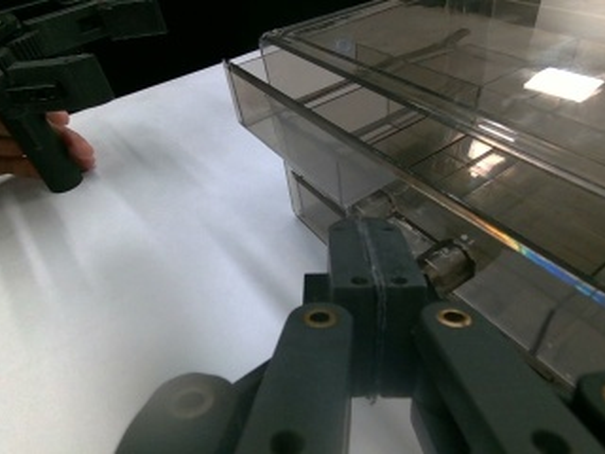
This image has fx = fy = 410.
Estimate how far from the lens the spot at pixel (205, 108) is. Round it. 37 cm
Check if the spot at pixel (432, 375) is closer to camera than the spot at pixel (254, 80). yes
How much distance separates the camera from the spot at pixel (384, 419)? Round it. 15 cm
